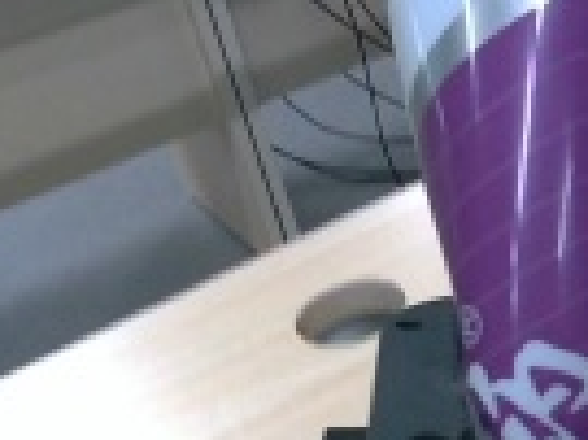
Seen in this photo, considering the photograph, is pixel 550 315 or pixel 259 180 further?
pixel 259 180

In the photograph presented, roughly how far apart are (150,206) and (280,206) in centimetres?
53.3

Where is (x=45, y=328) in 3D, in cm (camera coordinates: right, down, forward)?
(-41.4, 18.9, 169.1)

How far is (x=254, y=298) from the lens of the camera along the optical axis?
0.448 m

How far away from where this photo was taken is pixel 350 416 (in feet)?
1.148

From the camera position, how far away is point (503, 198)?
0.080 meters

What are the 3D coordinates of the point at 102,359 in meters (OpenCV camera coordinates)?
(-0.084, 0.063, 0.437)

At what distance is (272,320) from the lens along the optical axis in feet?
1.403

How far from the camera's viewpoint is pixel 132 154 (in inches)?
54.16

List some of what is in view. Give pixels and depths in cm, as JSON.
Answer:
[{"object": "tube", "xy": [542, 180], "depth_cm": 7.9}]

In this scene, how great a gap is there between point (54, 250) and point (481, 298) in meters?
1.938

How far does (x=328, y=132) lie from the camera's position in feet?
5.845

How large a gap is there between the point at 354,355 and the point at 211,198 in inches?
54.01

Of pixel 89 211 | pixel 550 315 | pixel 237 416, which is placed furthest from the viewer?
pixel 89 211

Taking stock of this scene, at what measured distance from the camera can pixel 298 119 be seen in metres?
1.759

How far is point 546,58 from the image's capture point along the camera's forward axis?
0.079m
